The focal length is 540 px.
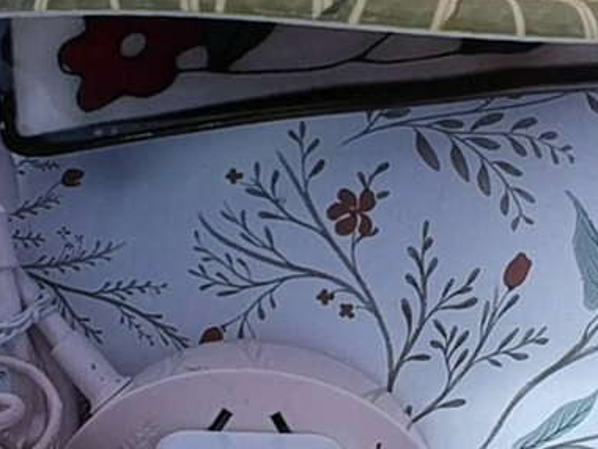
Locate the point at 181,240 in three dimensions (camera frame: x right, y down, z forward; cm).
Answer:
(-3.2, 0.4, 14.3)

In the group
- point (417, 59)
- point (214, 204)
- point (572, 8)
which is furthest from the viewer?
point (214, 204)

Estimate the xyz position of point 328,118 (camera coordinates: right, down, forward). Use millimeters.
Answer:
(8, -28, 141)

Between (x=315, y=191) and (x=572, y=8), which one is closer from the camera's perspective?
(x=572, y=8)

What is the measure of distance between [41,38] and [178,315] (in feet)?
0.283

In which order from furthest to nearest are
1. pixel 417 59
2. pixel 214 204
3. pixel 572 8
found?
pixel 214 204, pixel 417 59, pixel 572 8

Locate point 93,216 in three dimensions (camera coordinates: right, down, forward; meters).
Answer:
(-0.058, -0.002, 0.144)

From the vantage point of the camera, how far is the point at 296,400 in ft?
0.355

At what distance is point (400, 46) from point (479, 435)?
104 mm

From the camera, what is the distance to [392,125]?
140 mm

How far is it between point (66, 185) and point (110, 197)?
0.049 feet

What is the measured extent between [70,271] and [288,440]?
3.22 inches

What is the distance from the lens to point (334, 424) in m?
0.108

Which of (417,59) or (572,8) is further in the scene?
(417,59)

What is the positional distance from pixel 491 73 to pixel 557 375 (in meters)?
0.083

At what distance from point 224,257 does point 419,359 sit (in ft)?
0.193

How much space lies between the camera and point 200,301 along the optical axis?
0.142 metres

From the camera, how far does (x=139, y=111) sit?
0.413 ft

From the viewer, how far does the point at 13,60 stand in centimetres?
12.8

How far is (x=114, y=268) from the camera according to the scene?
0.144 metres

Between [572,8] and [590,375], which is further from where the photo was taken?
[590,375]

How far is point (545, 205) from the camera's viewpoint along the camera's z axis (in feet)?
0.450

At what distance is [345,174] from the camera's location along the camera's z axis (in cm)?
14.0
